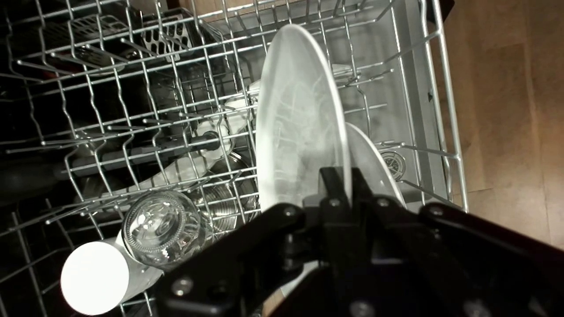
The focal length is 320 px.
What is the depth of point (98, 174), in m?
0.46
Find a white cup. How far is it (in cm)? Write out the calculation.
Location: (104, 278)
Edge pixels: (89, 242), (123, 301)
Size in the image = sqrt((123 - 89)^2 + (301 - 242)^2) = 68 px
Real size ≈ 7.9 cm
Distance from the camera = focal length * real size / size in the image = 320 * 7.9 / 68 = 37.2 cm
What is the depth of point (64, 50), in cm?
44.9
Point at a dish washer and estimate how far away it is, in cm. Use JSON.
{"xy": [122, 76], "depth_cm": 44.7}
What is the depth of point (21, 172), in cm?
41.2
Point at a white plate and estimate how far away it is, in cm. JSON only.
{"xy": [367, 160], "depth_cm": 29.3}
